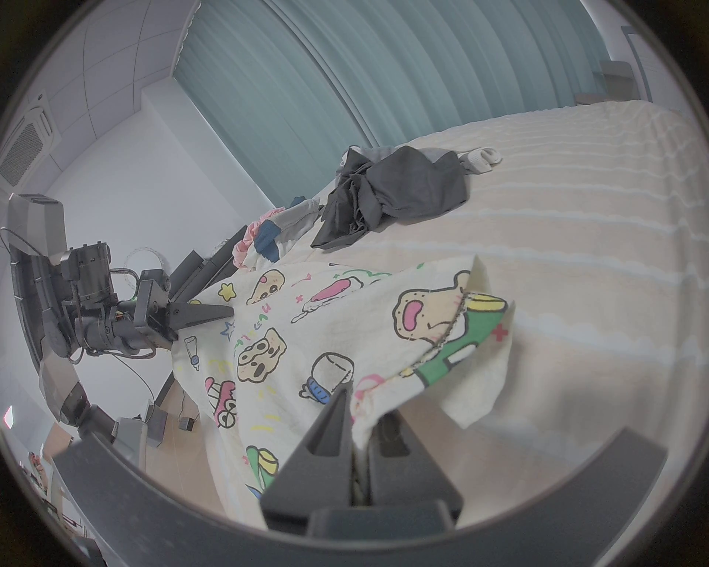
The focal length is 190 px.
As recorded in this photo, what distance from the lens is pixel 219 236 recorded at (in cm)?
193.6

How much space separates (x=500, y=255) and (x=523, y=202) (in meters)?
0.112

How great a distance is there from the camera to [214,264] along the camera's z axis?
5.980 feet

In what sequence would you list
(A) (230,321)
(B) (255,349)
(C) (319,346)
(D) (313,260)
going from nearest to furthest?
(C) (319,346) < (B) (255,349) < (A) (230,321) < (D) (313,260)

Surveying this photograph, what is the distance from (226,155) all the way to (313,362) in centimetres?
273.3

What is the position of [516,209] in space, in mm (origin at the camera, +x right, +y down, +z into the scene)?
(208, -96, 190)

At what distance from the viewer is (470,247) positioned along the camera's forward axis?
194 millimetres

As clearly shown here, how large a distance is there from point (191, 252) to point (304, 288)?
2360 millimetres

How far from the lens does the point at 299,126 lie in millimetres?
1299

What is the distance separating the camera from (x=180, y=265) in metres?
1.595

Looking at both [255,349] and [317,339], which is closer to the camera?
[317,339]

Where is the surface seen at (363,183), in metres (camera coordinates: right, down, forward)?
(0.017, -0.186, 0.331)

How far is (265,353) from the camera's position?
12.3cm

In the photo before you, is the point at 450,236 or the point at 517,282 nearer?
the point at 517,282

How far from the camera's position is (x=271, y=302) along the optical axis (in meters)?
0.161

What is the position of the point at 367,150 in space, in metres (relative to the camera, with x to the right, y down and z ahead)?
(0.039, -0.397, 0.502)

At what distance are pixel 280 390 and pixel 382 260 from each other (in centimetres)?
21.2

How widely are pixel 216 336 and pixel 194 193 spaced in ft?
8.143

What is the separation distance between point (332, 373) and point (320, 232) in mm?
331

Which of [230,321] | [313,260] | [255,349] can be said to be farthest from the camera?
[313,260]

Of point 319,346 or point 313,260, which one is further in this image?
point 313,260

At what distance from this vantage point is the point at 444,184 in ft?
0.867

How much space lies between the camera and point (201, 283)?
1.723 meters
